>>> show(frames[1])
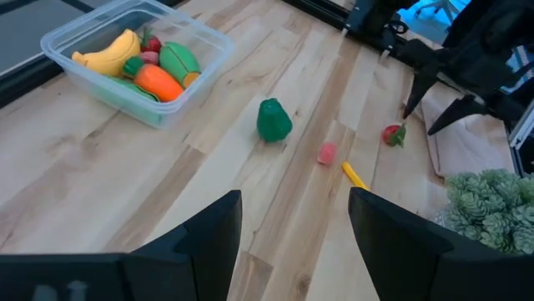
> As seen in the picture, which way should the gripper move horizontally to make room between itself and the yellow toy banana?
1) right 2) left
1) right
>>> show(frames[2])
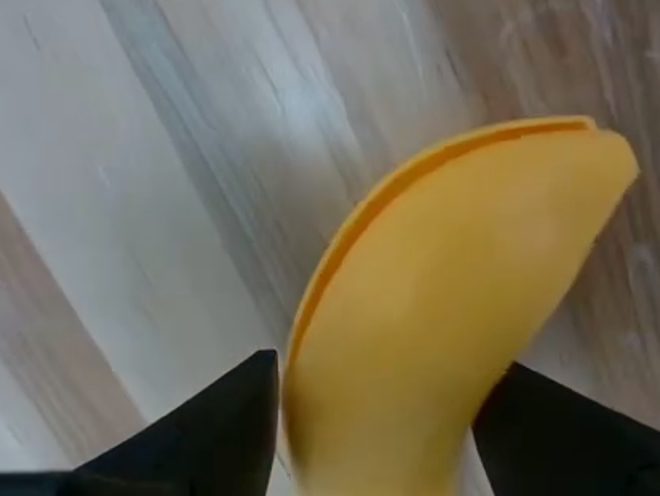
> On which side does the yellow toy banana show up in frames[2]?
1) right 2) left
1) right
